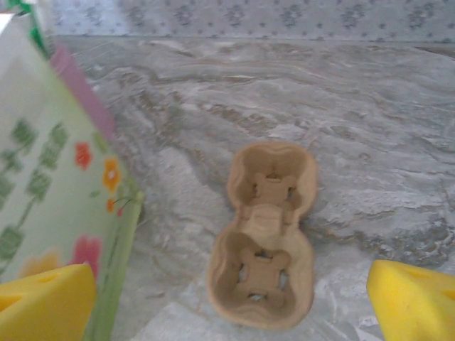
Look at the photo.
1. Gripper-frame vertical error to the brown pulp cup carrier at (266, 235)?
down 120 millimeters
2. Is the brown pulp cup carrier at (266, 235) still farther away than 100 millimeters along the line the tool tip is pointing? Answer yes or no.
yes
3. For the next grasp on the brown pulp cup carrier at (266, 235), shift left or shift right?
right
